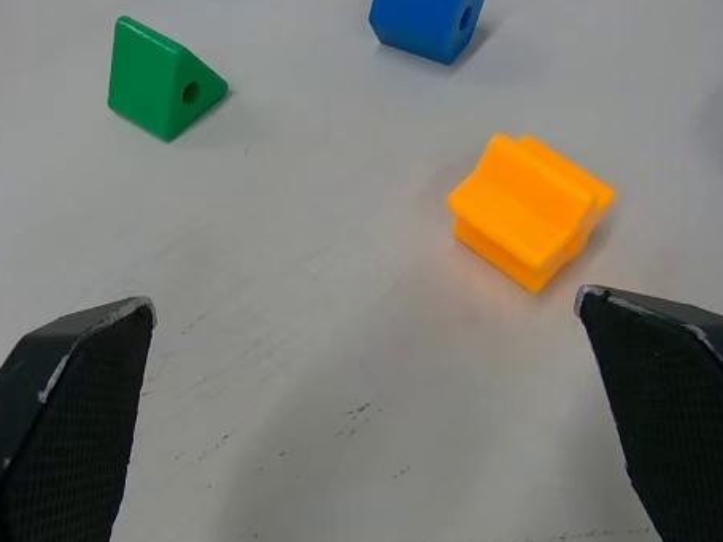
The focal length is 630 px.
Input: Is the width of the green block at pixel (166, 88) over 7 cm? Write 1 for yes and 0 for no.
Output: 0
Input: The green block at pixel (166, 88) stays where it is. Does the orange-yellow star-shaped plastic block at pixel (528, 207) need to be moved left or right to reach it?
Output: Left
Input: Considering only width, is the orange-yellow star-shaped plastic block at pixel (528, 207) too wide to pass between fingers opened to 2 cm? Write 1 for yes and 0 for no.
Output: 1
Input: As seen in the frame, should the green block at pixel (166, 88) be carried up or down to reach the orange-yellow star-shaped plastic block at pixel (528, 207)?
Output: Down
